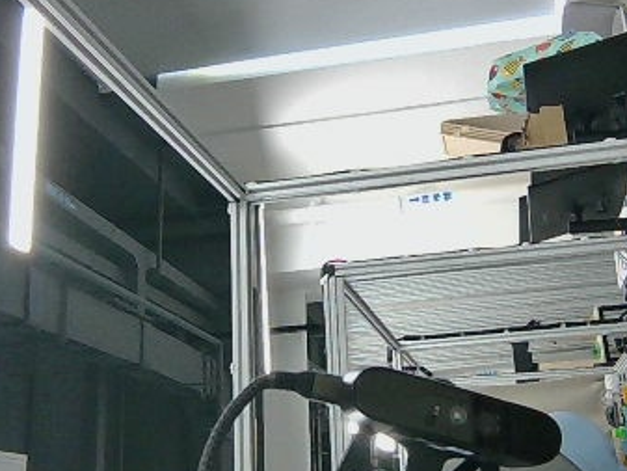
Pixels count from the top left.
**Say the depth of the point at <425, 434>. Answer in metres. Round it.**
About 0.32 metres.

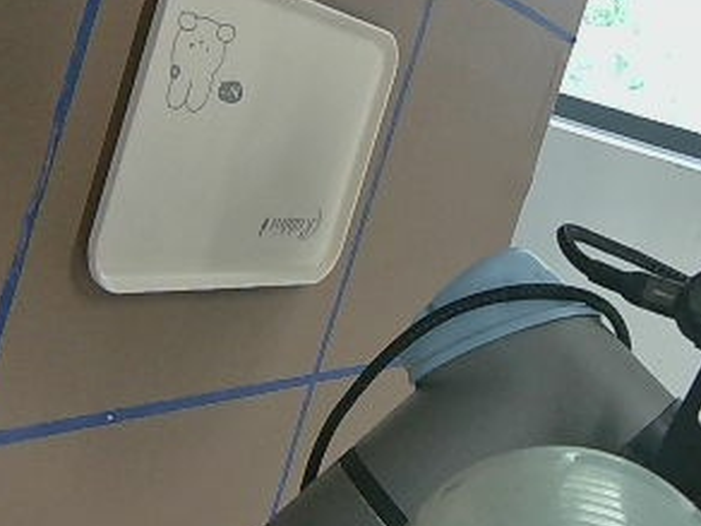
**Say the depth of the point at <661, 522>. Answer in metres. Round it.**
About 0.17 metres.

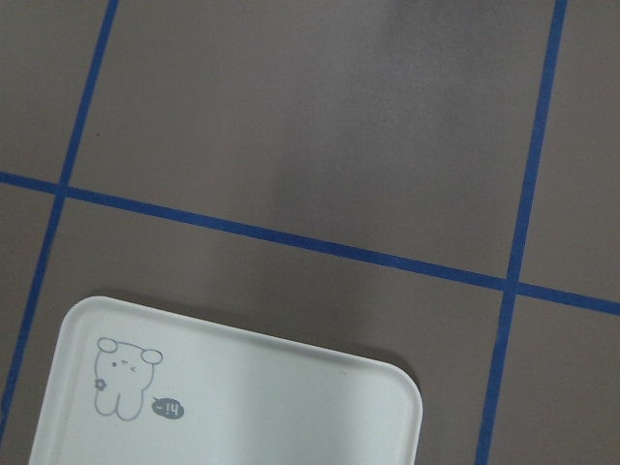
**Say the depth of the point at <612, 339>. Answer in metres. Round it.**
About 0.35 metres.

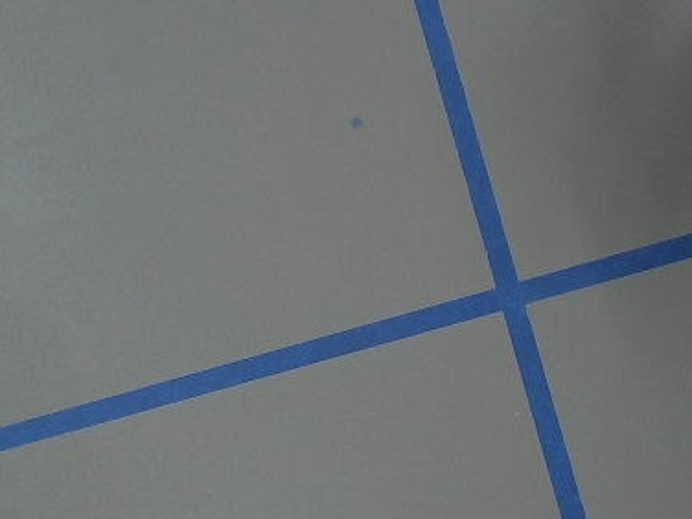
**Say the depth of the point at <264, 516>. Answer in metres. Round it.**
About 0.37 metres.

